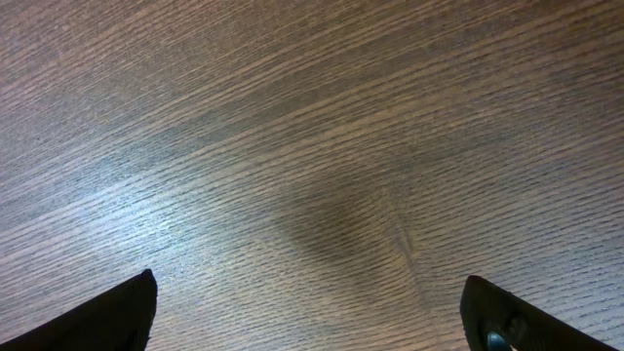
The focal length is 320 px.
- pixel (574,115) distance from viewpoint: 4.9in
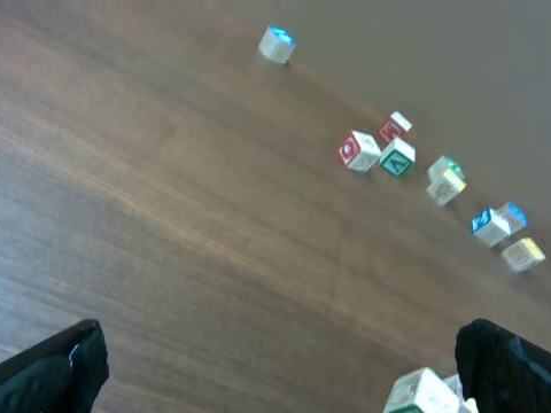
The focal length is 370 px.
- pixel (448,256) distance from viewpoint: 15.4in
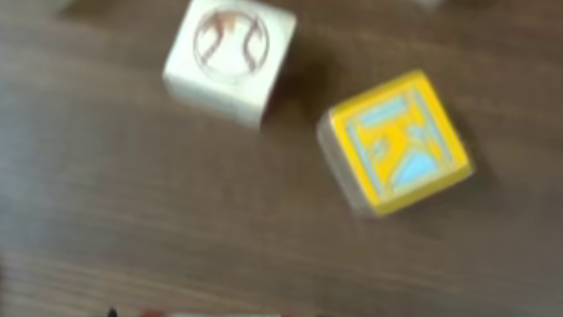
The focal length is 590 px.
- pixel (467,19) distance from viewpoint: 8.0in
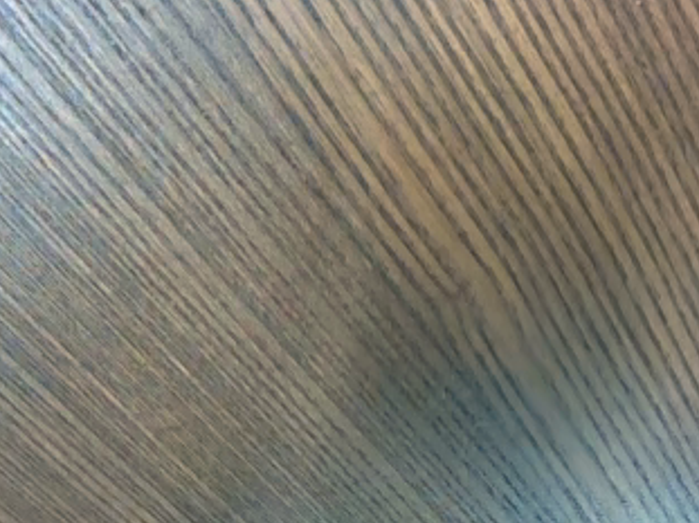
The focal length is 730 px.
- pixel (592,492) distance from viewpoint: 5.7in
